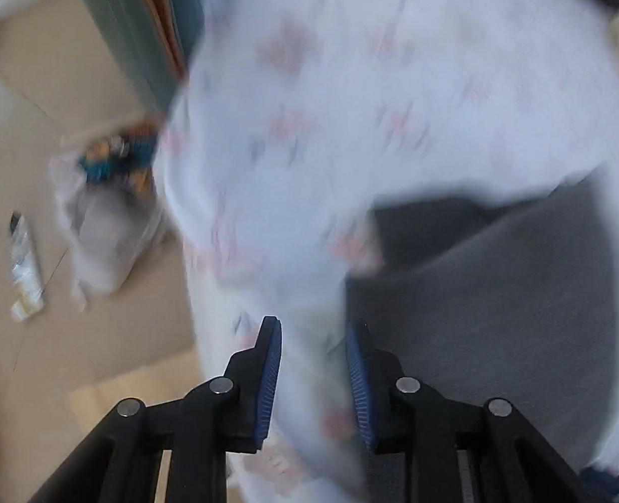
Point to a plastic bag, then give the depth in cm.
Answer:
[105,228], 52.8 cm

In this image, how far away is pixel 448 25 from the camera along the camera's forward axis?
0.883 feet

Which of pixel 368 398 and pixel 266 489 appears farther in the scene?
pixel 266 489

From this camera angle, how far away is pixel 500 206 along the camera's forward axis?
0.23 m

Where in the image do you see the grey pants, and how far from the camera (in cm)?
(486, 288), 20.0 cm

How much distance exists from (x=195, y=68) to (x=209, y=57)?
0.048ft

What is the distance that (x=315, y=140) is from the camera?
0.22m

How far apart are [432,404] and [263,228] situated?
0.16 metres

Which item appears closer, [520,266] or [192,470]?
[192,470]

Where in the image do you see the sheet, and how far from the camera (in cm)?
(361,103), 23.6 cm

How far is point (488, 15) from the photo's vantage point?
29.7 cm

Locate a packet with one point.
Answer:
[25,268]

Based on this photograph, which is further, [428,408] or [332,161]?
[332,161]

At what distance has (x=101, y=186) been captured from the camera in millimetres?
519

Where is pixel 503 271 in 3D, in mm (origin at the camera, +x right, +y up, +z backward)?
(150, -15, -205)

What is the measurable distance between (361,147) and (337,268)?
97 mm

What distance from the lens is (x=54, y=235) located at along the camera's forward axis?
609 mm

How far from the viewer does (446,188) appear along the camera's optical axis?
231mm

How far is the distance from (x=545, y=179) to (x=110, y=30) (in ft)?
1.39

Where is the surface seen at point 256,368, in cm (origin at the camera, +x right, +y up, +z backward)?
(-1.7, -3.9, -9.6)

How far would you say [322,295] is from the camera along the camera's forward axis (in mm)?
202
